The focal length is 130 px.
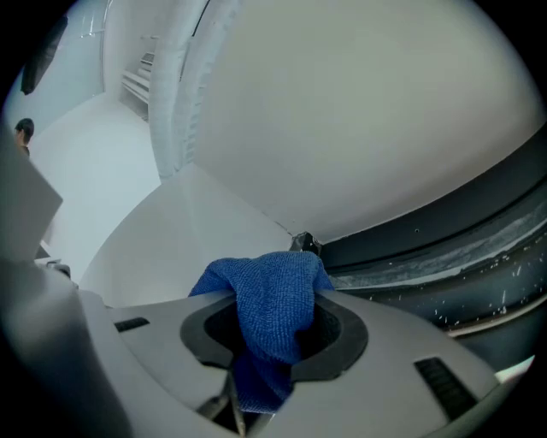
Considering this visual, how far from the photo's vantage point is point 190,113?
0.133m

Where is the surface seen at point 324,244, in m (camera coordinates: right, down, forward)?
(0.100, 0.050, 0.246)

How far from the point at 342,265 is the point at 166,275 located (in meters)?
0.251

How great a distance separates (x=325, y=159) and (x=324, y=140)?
2.2 centimetres

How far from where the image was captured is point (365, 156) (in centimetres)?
11.4

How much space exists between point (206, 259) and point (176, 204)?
9.9cm

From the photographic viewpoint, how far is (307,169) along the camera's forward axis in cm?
15.4

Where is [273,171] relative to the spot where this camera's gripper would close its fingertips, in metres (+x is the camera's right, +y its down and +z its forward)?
(0.005, -0.120, 0.068)

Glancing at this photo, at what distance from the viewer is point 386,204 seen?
139 millimetres

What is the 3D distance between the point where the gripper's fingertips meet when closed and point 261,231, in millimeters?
140

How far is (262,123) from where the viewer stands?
0.128m

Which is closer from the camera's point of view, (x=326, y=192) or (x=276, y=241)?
(x=326, y=192)

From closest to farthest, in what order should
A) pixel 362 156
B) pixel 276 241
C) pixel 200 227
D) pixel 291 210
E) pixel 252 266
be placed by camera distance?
pixel 252 266
pixel 362 156
pixel 200 227
pixel 291 210
pixel 276 241

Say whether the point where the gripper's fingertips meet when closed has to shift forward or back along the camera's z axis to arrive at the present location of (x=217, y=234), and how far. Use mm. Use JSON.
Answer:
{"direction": "forward", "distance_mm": 90}

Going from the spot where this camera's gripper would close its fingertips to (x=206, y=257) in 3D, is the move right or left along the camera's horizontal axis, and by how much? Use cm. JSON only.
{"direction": "left", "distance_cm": 9.4}

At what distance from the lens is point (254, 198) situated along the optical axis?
0.766ft

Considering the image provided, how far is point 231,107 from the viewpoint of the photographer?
0.121 meters

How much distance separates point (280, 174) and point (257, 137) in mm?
58

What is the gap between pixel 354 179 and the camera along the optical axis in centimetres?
13.8

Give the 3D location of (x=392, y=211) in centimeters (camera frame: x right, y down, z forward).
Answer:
(16.3, -1.1, 14.1)

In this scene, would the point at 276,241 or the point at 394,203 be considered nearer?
the point at 394,203

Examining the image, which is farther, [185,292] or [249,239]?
[249,239]

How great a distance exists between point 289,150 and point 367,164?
0.299 ft

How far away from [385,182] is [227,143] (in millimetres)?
212

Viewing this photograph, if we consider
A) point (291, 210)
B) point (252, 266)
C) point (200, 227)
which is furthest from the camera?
point (291, 210)

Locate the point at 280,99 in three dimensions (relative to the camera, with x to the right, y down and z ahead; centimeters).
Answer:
(0.6, -12.0, 10.2)

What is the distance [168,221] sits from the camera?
160 mm
